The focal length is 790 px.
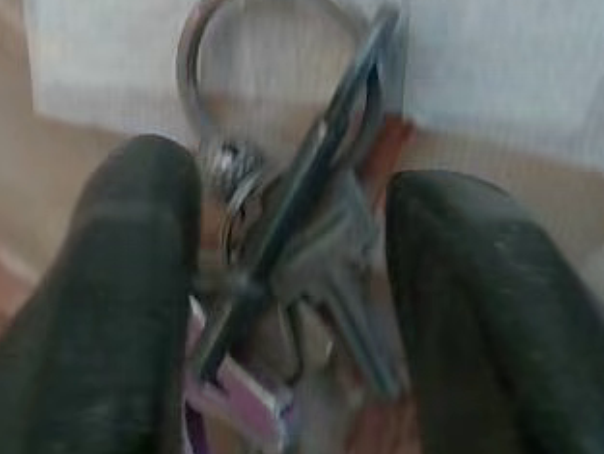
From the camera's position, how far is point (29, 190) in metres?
0.154

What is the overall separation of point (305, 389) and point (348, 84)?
0.210 feet

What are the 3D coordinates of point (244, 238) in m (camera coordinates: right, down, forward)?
(-0.010, 0.002, 0.138)

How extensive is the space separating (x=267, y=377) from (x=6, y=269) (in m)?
0.064

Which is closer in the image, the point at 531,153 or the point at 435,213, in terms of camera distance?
the point at 435,213

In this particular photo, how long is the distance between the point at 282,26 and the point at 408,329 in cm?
5.1

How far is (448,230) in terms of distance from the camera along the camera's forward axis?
0.084 m

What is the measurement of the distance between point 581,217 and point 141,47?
0.250 ft

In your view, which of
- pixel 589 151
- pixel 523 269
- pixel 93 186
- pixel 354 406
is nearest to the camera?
pixel 523 269

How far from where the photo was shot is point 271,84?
0.127 meters

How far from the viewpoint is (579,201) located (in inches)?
4.88

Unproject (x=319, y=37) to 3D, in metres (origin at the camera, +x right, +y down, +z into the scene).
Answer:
(0.003, -0.030, 0.121)

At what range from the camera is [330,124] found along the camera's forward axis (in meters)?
0.120

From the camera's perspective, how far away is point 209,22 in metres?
0.125

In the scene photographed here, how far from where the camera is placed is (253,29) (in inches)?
4.85

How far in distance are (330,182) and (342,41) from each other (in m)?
0.022

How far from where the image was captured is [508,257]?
0.245ft

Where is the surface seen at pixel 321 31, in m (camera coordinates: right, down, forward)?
(0.003, -0.030, 0.120)

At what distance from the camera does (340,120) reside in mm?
120

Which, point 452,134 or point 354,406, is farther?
point 354,406

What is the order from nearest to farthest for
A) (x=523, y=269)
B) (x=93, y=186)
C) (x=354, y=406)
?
1. (x=523, y=269)
2. (x=93, y=186)
3. (x=354, y=406)

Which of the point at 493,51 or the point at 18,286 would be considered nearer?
the point at 493,51

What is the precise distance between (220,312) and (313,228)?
0.024m
